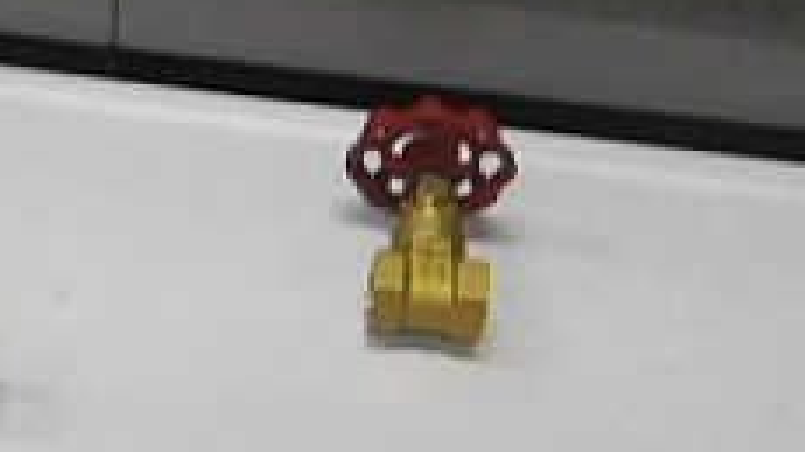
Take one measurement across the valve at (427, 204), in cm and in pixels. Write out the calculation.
Physical span: about 7.2 cm
Edge pixels: (417, 331), (437, 100)
Apparent span = sqrt((437 - 417)^2 + (331 - 100)^2) = 232 px
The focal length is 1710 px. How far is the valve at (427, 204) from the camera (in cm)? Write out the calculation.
Distance from the camera = focal length * physical span / apparent span = 1710 * 7.2 / 232 = 53.1 cm
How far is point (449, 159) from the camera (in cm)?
52.8
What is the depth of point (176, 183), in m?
0.55
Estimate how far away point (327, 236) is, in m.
0.54
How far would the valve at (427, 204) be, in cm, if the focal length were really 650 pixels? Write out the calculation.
Distance from the camera = focal length * physical span / apparent span = 650 * 7.2 / 232 = 20.2 cm
